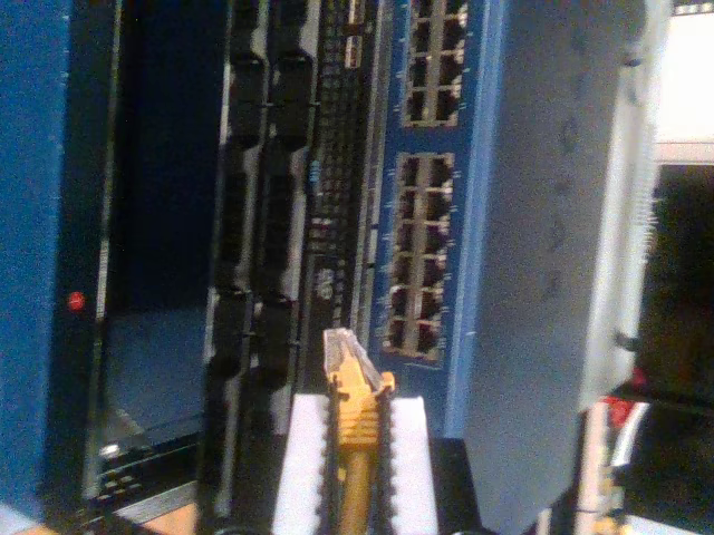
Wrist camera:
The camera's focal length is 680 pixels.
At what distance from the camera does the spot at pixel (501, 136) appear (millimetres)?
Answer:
298 millimetres.
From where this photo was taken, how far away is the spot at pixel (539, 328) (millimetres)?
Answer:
376 millimetres.
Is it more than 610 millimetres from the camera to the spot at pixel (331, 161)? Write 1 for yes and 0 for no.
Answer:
0
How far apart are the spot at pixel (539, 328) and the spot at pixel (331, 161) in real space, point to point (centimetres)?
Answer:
15.7 centimetres.
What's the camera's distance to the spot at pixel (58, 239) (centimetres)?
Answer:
40.5 centimetres.
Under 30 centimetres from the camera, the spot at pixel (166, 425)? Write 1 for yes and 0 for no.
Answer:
0
